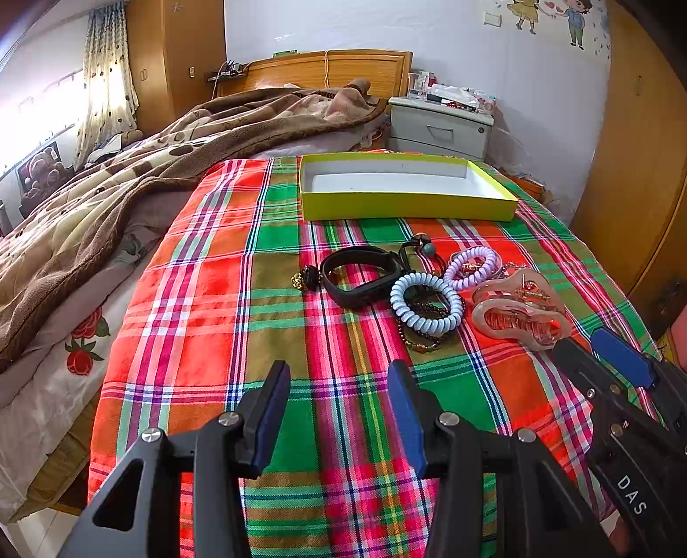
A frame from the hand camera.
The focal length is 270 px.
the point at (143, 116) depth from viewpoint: 152 centimetres
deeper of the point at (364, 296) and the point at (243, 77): the point at (243, 77)
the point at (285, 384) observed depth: 11 centimetres
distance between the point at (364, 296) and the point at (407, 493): 13 centimetres
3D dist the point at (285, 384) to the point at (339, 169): 36 centimetres
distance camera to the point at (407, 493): 11 centimetres
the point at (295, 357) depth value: 17 centimetres
